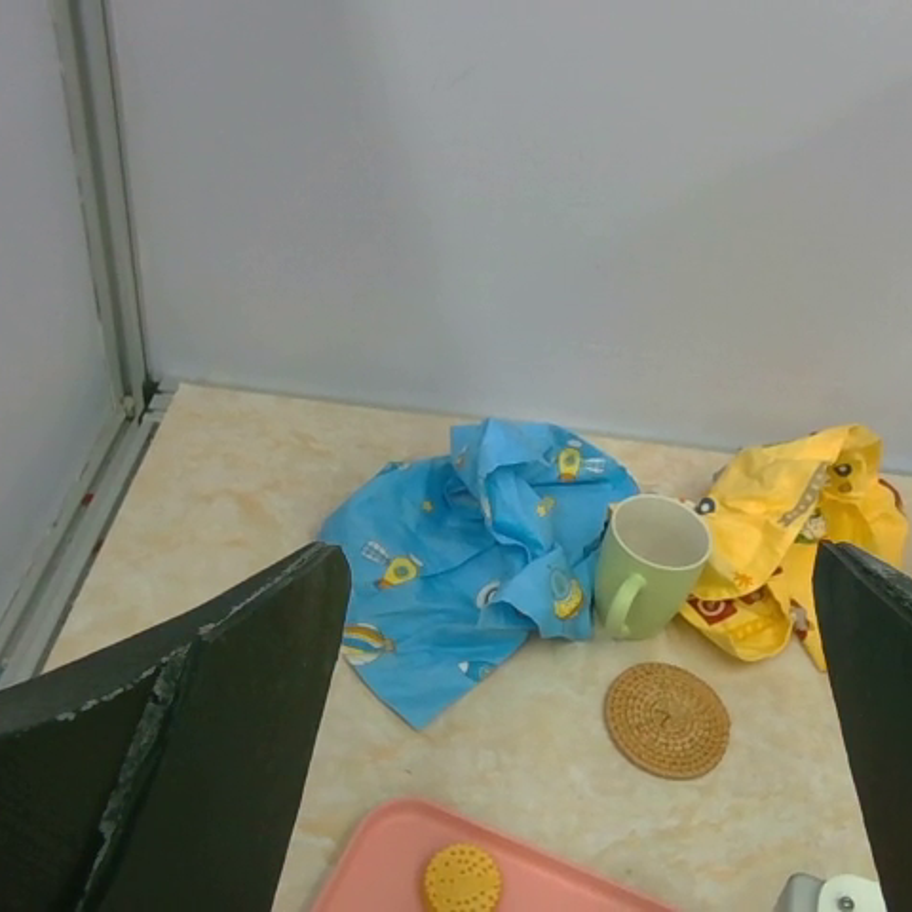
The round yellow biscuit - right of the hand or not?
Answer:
Nope
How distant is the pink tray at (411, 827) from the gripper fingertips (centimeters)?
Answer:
44.0
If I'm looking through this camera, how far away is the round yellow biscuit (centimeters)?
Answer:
49.7
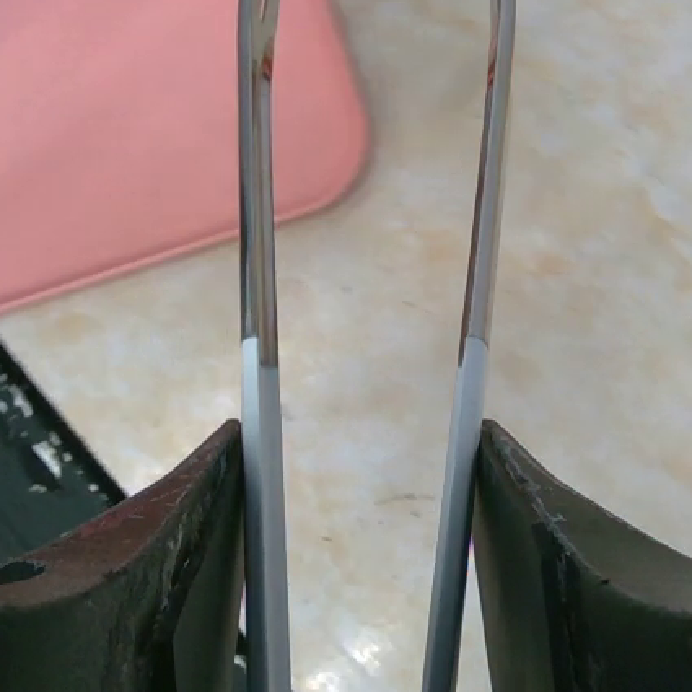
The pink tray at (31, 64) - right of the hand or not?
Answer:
Nope
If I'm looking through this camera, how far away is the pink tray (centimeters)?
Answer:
31.3
